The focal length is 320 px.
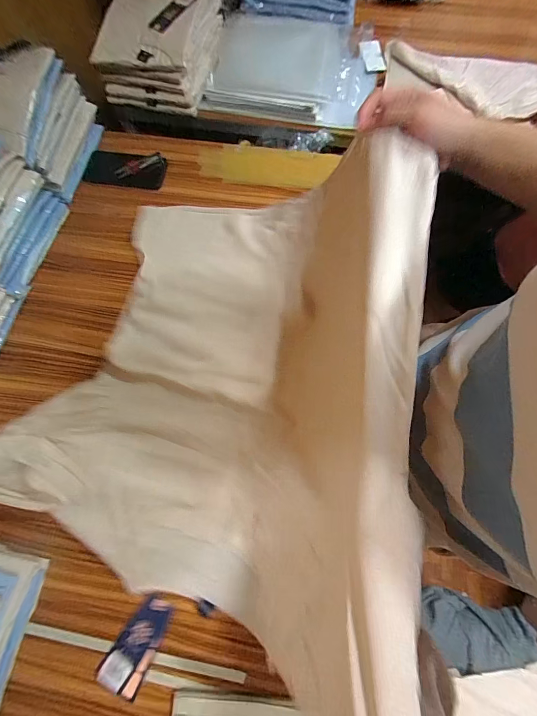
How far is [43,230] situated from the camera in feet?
1.992

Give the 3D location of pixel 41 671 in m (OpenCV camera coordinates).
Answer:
(-0.305, 0.422, 0.430)

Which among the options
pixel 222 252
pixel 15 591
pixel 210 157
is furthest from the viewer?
pixel 210 157

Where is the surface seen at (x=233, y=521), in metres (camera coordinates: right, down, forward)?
(-0.051, 0.240, 0.471)

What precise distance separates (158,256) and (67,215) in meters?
0.222

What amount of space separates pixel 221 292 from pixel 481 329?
0.416 meters

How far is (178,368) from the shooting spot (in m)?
0.553

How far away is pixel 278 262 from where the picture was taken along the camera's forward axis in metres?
0.588

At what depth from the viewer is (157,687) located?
1.380 feet

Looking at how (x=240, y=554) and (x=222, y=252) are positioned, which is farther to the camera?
(x=222, y=252)

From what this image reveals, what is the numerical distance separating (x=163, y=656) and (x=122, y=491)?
0.222m

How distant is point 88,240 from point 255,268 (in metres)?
0.345

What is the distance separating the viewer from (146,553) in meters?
0.466

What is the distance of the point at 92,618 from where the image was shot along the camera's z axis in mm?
447

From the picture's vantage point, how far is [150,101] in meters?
0.715

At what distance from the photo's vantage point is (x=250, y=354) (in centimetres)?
56.1

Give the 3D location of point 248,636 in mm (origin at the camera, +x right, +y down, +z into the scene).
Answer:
(-27, 378, 434)

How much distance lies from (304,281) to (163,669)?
59.4cm

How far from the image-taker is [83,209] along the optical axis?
660 mm

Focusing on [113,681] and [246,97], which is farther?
[246,97]

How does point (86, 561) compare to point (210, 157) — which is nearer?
point (86, 561)

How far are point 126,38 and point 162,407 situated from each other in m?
0.731

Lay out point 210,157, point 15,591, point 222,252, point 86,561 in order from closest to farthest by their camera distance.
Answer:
point 15,591 < point 86,561 < point 222,252 < point 210,157
